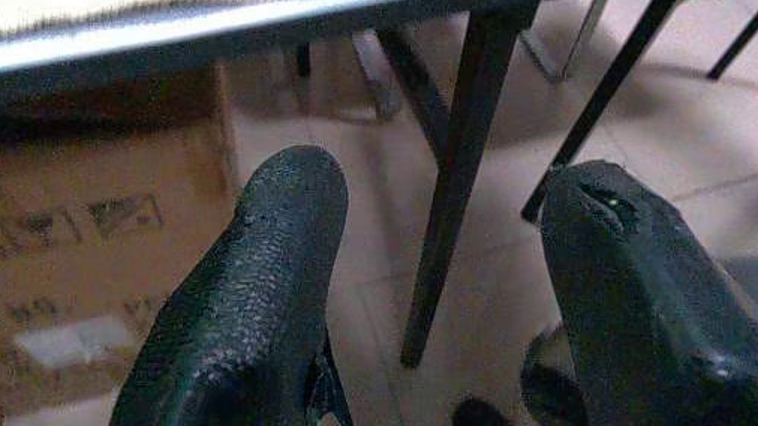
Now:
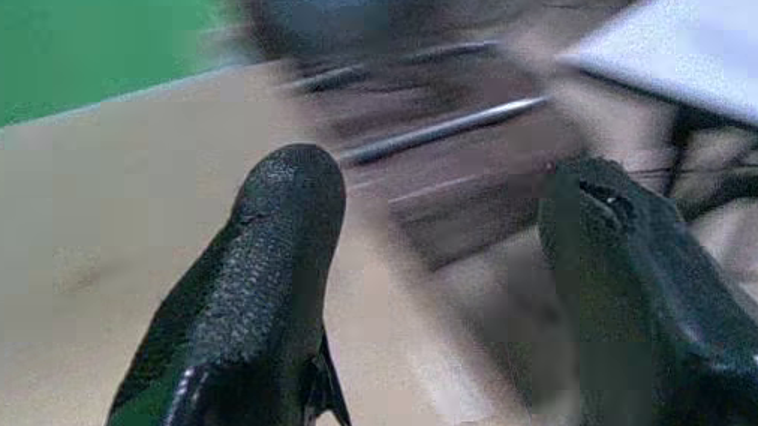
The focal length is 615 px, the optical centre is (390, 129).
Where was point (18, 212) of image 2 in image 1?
out of view
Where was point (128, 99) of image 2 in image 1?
out of view
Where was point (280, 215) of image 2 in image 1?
on the gripper
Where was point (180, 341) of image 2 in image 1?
on the gripper
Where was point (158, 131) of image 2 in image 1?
out of view
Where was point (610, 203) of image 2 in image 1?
on the gripper
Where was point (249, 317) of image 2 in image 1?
on the gripper
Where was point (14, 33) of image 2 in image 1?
out of view
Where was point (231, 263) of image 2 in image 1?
on the gripper
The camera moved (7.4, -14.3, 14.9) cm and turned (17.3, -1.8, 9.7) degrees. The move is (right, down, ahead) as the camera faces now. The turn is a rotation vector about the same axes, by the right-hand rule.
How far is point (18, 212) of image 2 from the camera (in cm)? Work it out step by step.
Same point in image 1: out of view, so can't triangulate
Depth ≈ 29.7 cm
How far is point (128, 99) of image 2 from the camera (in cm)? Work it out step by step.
Same point in image 1: out of view, so can't triangulate
Depth ≈ 37.2 cm
